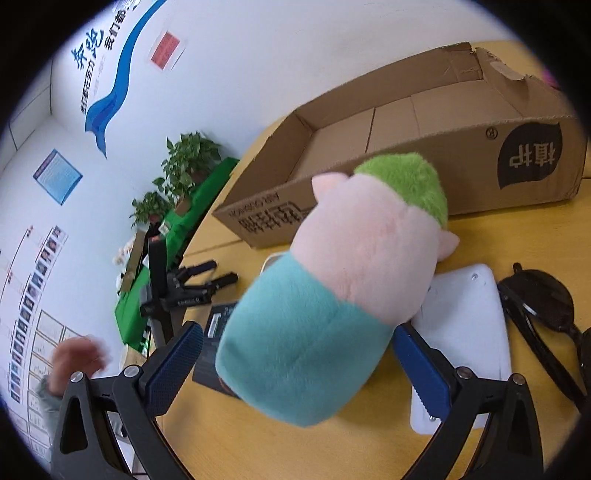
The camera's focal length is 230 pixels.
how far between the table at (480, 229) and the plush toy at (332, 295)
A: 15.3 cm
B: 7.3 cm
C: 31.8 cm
A

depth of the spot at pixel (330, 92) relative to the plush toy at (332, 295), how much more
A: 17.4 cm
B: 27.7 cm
B

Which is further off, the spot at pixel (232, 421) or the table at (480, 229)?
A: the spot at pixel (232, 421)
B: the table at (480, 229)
A

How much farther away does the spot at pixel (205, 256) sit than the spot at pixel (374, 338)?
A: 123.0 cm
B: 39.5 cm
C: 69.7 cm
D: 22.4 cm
B

